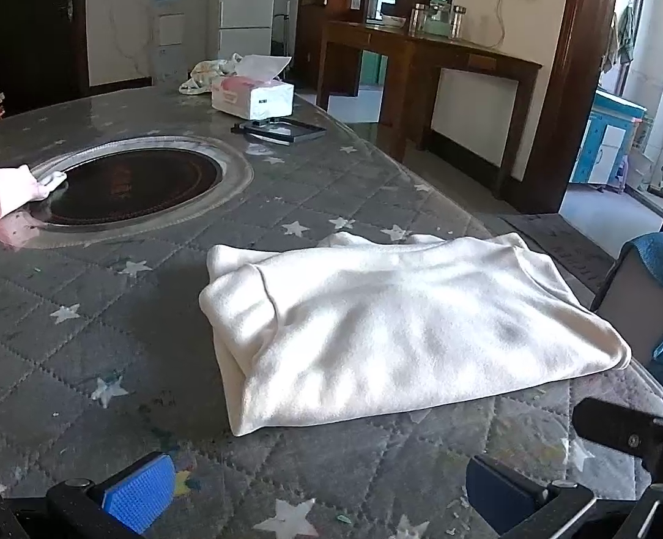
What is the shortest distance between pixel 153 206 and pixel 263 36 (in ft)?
12.834

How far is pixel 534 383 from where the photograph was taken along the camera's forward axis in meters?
0.256

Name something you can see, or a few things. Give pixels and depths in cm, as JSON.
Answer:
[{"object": "cream-white garment", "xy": [398, 327], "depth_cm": 26.3}, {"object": "grey star-patterned table", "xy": [13, 345], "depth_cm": 25.4}, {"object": "dark round inset", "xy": [135, 186], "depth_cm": 47.8}, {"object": "tissue box", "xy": [254, 95], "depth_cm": 66.7}]

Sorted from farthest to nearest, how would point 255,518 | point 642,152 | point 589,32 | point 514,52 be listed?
point 642,152 > point 514,52 > point 589,32 > point 255,518

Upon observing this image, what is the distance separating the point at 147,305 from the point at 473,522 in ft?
0.820

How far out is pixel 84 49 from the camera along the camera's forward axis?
11.415 ft

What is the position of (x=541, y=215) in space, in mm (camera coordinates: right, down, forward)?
(1112, -320, 2238)

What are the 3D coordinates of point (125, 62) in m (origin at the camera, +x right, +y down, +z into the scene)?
(-1.916, -2.057, 3.712)

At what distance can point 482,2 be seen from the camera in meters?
2.101

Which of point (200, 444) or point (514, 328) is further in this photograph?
point (514, 328)

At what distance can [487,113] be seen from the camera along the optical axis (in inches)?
90.87

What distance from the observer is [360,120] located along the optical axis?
11.051ft

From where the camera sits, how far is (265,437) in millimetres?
221

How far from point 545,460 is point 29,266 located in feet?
1.373

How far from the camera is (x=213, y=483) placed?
0.195 meters

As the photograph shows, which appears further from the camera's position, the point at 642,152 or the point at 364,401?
the point at 642,152

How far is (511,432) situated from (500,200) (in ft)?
7.412

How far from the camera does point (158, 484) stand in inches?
4.39
